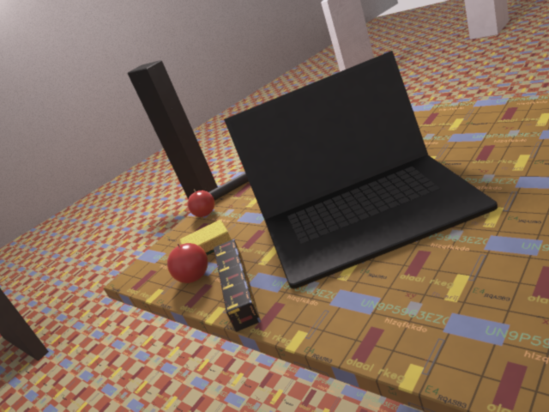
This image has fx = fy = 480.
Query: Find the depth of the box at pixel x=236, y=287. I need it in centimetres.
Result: 75.6 cm
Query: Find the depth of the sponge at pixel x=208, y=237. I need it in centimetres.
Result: 94.8 cm
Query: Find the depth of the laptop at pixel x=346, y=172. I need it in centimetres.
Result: 97.1 cm
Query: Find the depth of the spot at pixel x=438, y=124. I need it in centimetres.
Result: 110.7 cm
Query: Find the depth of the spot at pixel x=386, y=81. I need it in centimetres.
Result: 95.3 cm
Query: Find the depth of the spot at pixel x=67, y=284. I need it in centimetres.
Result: 245.0 cm
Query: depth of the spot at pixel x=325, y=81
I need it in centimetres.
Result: 94.4 cm
